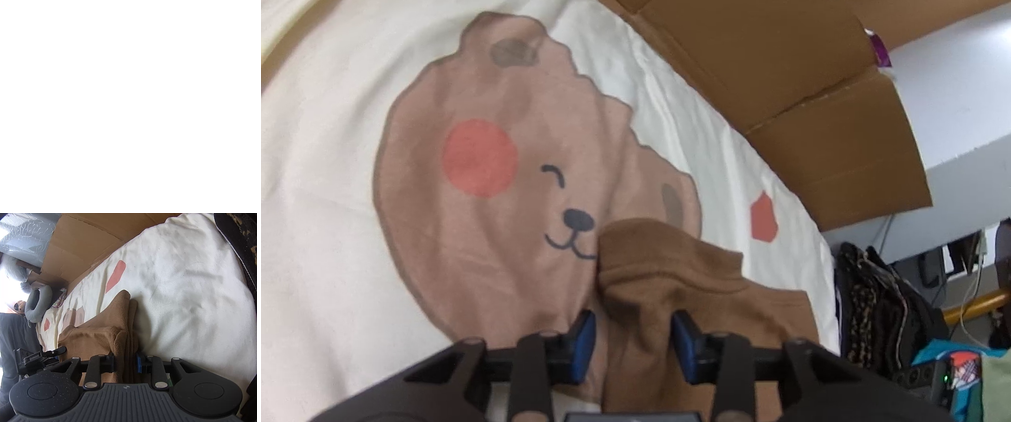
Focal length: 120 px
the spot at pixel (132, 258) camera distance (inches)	8.6
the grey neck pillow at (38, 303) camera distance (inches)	23.0
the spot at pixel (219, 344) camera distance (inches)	3.4
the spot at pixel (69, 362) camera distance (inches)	3.1
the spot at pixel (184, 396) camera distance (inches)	1.7
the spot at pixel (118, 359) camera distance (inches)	4.3
